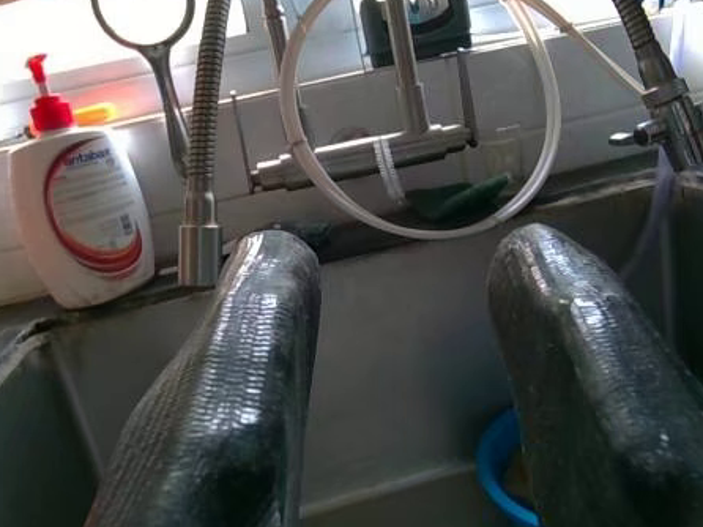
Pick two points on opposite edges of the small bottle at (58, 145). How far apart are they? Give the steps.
Actual size ~ 18.9 cm
Edge pixels: (29, 58), (109, 299)
Apparent size = sqrt((109 - 29)**2 + (299 - 58)**2) = 254 px
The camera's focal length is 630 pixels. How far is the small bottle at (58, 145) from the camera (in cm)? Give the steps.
Distance = focal length * actual size / apparent size = 630 * 18.9 / 254 = 46.9 cm
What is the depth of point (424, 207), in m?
0.519
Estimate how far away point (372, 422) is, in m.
0.537
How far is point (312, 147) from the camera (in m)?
0.492
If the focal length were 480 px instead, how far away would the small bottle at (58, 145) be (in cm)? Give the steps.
Distance = focal length * actual size / apparent size = 480 * 18.9 / 254 = 35.7 cm
